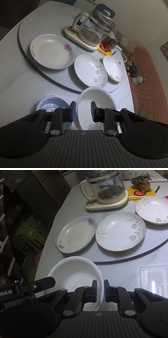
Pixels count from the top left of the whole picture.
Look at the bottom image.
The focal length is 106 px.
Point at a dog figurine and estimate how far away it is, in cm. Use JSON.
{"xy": [143, 181], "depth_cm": 40.6}
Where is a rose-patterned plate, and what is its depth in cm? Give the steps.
Location: (76, 234)
Opposite edges: (59, 250), (94, 219)
Size in the image = √((94 − 59)² + (250 − 219)²) = 47 px
Actual size ≈ 20.1 cm
Depth = focal length × actual size ÷ size in the image = 106 × 20.1 ÷ 47 = 45.3 cm
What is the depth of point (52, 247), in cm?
54.8
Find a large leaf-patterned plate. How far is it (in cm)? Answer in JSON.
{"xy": [120, 231], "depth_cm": 38.9}
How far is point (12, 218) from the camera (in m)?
1.510
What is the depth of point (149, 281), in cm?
29.9
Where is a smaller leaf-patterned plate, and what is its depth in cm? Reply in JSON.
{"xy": [156, 210], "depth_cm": 37.8}
